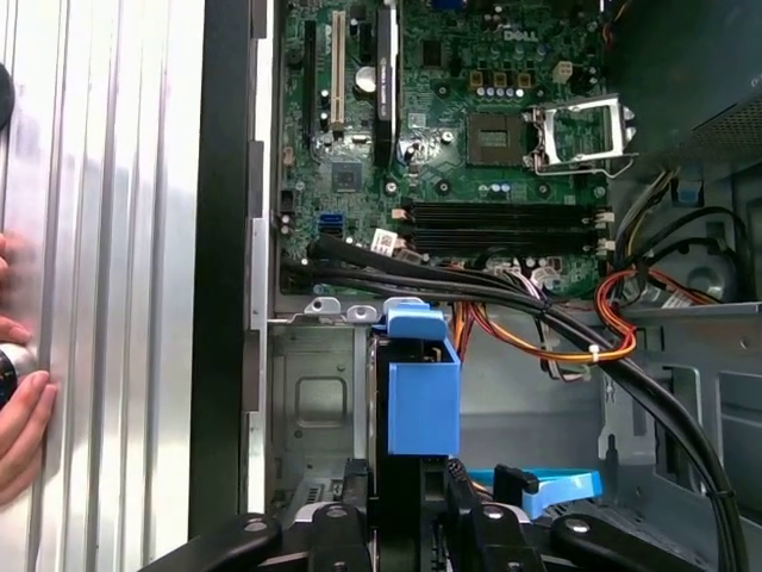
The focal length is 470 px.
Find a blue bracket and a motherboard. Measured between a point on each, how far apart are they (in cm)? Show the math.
Blue bracket: pixel (424, 390), depth ≈ 12.8 cm
Motherboard: pixel (408, 140), depth ≈ 34.9 cm
Difference across the image ≈ 14.0 cm
Depth difference = 34.9 − 12.8 = 22.1 cm
Distance = √(difference across the image² + depth difference²) = √(14.0² + 22.1²) = 26.2 cm
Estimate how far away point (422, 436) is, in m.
0.128
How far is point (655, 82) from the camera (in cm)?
30.8
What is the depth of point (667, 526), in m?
0.288
